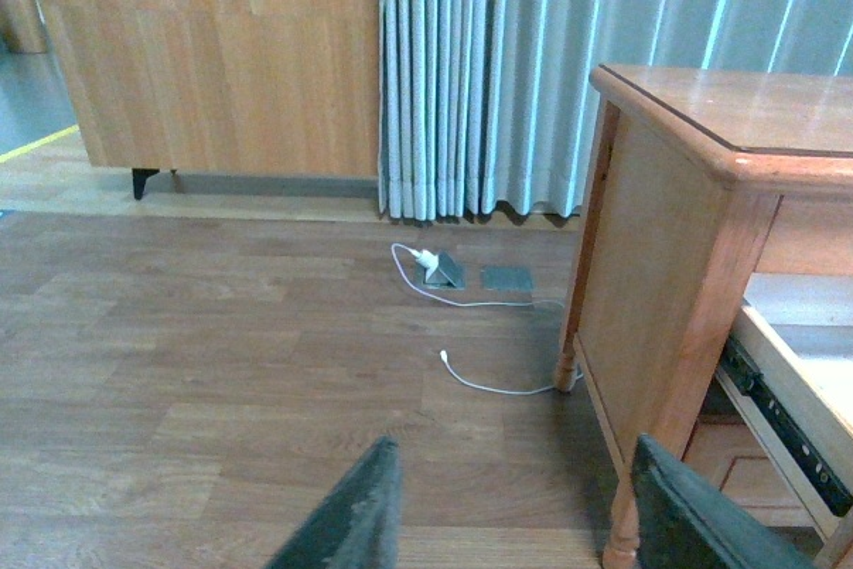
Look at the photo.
Input: What's the distance between the gripper's fingertips and the drawer at (840, 406) in cm? A rough figure will do.
Output: 35 cm
